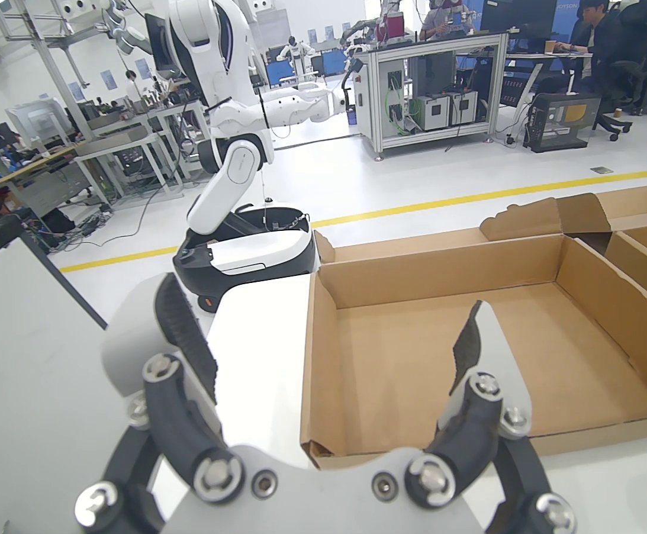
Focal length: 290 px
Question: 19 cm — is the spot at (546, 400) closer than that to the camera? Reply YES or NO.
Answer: NO

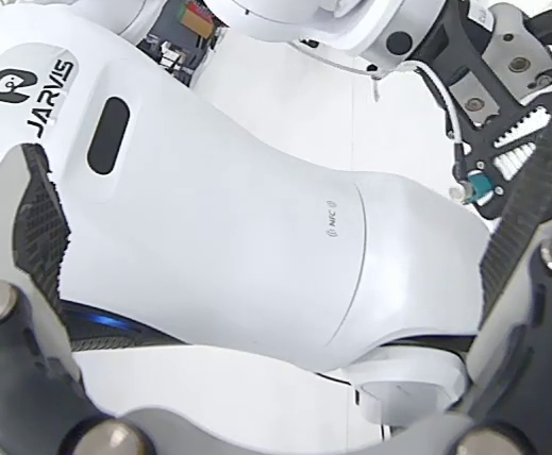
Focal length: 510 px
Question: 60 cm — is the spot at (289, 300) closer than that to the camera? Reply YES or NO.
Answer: YES

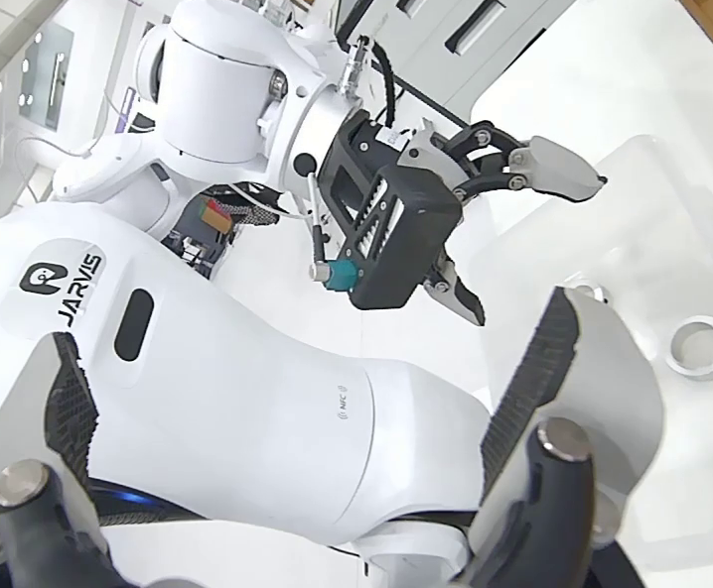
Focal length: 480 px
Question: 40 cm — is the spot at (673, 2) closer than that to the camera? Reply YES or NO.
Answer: NO

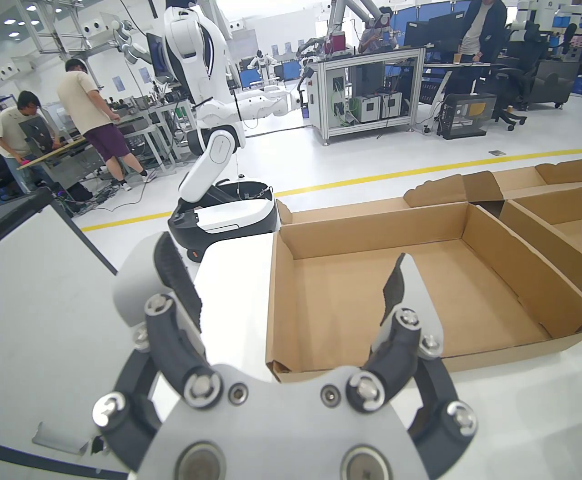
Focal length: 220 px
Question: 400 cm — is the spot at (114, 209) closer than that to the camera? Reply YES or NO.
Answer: YES

